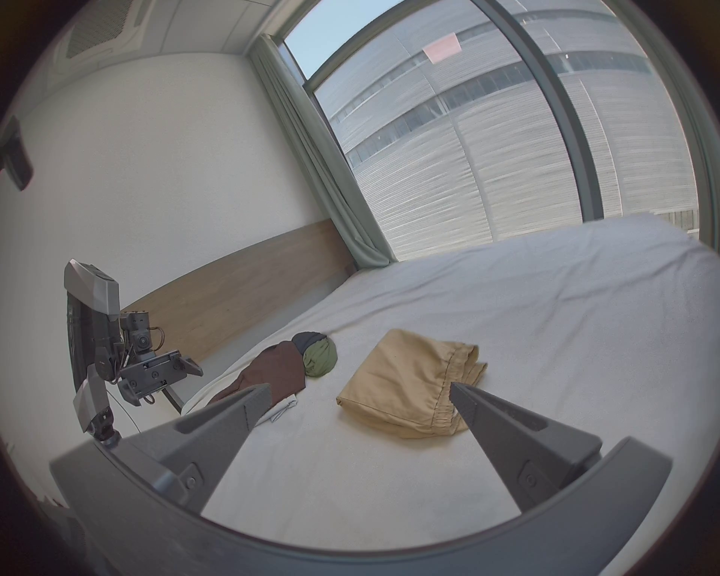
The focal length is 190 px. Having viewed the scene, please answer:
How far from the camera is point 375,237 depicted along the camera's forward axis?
4.462 ft

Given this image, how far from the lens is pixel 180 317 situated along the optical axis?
0.701m

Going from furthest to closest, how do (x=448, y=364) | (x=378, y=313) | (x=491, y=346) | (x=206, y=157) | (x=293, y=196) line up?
1. (x=293, y=196)
2. (x=206, y=157)
3. (x=378, y=313)
4. (x=491, y=346)
5. (x=448, y=364)

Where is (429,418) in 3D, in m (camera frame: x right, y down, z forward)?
(0.105, 0.191, 0.245)

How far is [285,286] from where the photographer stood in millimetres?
1128

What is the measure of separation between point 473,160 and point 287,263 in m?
1.273

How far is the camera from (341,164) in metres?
1.191

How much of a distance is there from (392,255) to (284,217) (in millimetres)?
799

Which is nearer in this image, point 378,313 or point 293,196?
point 378,313

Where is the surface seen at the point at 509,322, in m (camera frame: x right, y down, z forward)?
(0.348, 0.078, 0.377)

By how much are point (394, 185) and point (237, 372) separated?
4.538ft

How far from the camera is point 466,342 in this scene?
0.395 meters

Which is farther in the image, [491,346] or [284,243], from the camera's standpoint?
[284,243]

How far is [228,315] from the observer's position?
866mm

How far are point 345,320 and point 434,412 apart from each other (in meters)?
0.556

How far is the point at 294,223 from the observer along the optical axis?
1.274 metres

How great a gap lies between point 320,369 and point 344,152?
1.462 metres

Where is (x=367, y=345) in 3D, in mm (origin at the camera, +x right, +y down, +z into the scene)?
(26, 168, 559)

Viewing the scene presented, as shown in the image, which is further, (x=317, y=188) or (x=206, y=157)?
(x=317, y=188)

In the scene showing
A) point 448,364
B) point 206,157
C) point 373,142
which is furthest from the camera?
point 373,142

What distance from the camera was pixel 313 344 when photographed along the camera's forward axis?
0.622 m

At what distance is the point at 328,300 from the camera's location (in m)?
1.130

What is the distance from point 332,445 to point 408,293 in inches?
23.94
